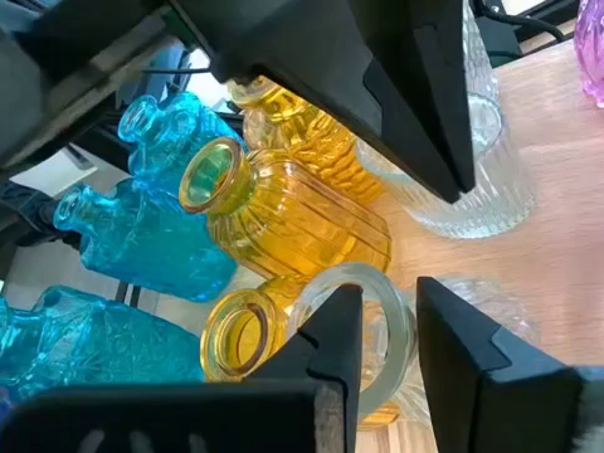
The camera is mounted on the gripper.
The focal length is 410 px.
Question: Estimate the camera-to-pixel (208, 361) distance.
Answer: 16.5 centimeters.

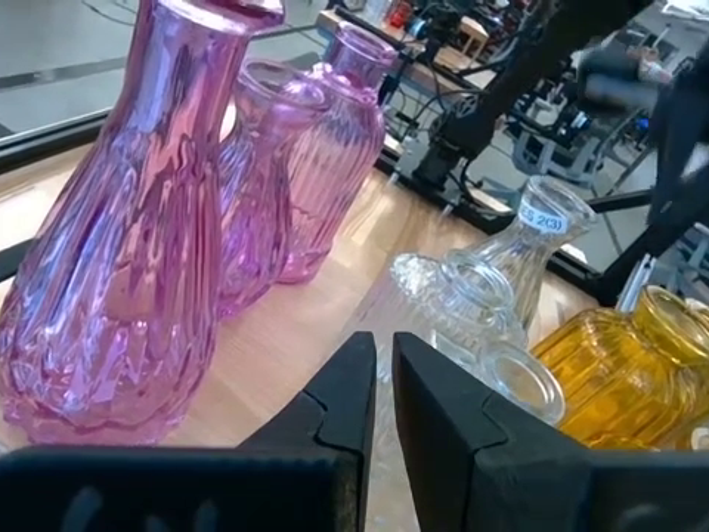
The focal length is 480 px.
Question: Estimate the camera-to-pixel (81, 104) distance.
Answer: 215.2 centimeters.

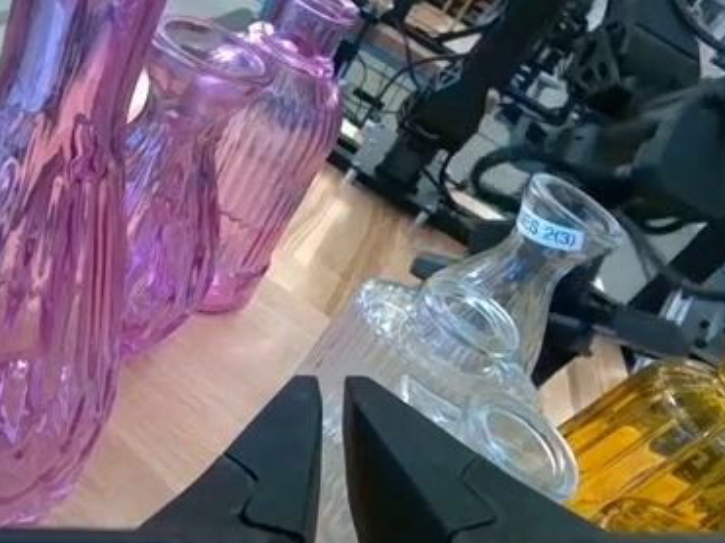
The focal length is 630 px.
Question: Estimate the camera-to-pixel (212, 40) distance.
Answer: 18.1 centimeters.

